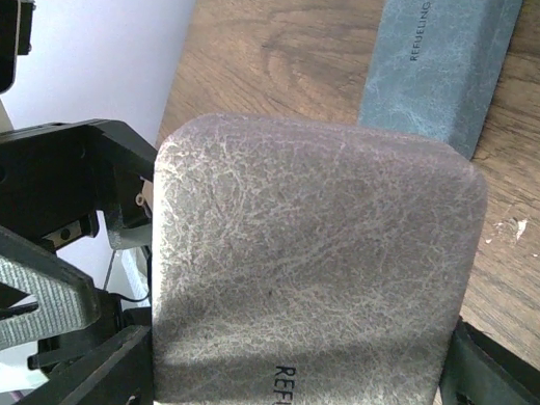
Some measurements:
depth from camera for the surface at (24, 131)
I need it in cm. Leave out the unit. 18.9
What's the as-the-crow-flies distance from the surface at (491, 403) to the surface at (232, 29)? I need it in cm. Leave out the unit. 45.6
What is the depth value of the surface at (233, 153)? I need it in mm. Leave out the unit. 78
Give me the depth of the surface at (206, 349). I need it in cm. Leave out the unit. 7.9
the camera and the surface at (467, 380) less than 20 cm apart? Yes.
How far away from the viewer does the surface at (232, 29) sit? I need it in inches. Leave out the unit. 17.9
